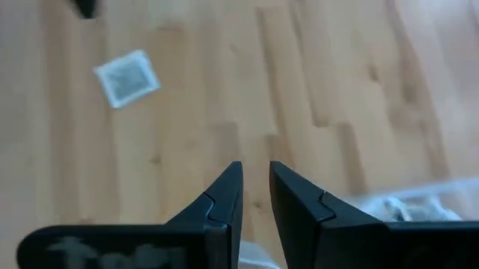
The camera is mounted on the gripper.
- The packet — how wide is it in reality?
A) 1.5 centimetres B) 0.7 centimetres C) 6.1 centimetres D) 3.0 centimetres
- C
